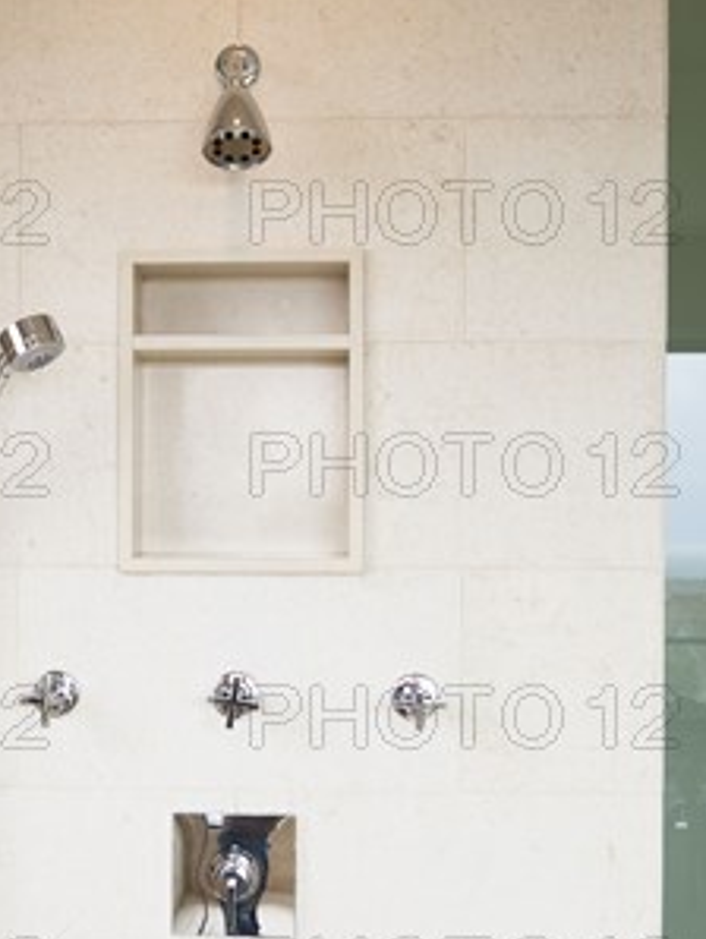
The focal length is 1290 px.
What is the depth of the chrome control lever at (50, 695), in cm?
157.5
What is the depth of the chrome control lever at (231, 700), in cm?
154.6
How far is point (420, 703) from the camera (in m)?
1.554
